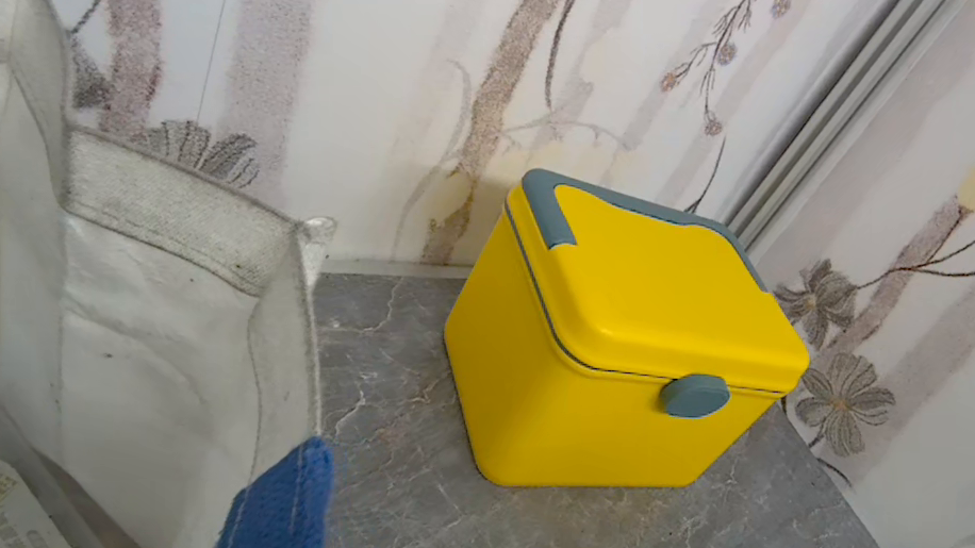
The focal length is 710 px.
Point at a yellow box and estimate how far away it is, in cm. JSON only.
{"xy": [622, 339], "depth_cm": 40.3}
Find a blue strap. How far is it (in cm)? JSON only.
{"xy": [274, 534], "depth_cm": 15.4}
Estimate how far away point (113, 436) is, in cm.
26.8
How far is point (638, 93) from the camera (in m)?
0.635
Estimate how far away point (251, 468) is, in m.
0.180
